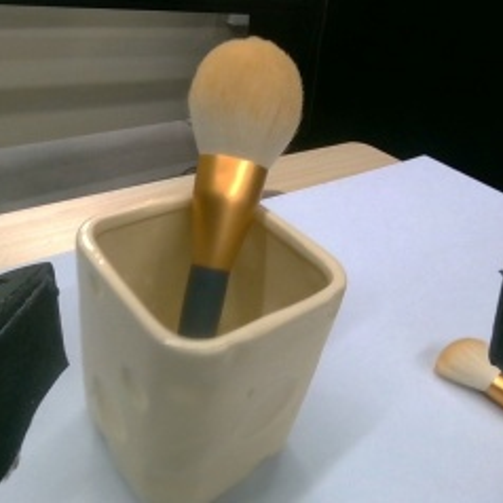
Measured across, the gold ferrule at column 229, row 180 comes to 2.4 centimeters.
The segment joining the gold ferrule at column 229, row 180 and the brush at column 246, row 96 has a length of 3.3 centimeters.
The gold ferrule at column 229, row 180 sits 18.3 centimeters from the camera.
Weighing the cream square cup against the brush at column 246, row 96 for camera distance, the nearer is the cream square cup.
The longest visible dimension of the gold ferrule at column 229, row 180 is 4.4 centimeters.
